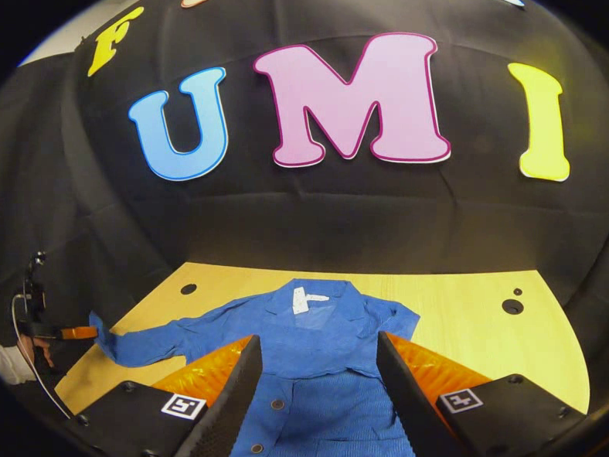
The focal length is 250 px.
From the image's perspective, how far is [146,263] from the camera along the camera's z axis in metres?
0.899

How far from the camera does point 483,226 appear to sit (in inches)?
18.52

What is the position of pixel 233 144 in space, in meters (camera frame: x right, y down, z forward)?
(-0.172, -0.228, 0.548)

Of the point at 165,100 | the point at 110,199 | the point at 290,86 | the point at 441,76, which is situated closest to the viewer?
the point at 441,76

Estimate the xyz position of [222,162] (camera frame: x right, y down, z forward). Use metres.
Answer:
(-0.207, -0.189, 0.582)

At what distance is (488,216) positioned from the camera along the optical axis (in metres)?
0.453

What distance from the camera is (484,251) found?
1.657 ft

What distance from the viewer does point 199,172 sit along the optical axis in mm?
609

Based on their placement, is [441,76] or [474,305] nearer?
[441,76]

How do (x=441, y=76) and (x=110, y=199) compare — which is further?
(x=110, y=199)

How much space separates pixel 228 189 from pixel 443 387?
63.8 cm

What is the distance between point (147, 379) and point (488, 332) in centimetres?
75.1

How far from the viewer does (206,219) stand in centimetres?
69.8

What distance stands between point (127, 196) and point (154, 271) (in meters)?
0.391

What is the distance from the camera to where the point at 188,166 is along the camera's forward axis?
606 millimetres

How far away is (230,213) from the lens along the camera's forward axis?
26.12 inches

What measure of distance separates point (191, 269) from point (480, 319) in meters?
0.904

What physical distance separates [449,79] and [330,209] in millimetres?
424

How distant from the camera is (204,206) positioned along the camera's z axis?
0.672m

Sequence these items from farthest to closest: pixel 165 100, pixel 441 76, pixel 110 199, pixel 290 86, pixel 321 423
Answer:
pixel 110 199
pixel 165 100
pixel 290 86
pixel 441 76
pixel 321 423

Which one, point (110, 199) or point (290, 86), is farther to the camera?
point (110, 199)

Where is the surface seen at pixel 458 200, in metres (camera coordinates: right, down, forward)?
(0.332, -0.073, 0.460)

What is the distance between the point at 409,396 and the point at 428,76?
0.517m
